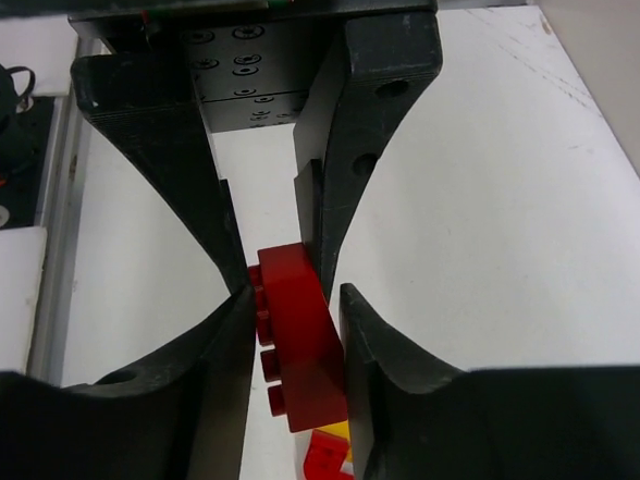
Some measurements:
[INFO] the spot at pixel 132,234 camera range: 48.2 cm
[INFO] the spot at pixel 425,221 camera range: 50.9 cm
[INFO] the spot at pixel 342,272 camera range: 47.4 cm
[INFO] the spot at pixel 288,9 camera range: 8.6 cm
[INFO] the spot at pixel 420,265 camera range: 48.3 cm
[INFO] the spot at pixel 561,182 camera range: 54.5 cm
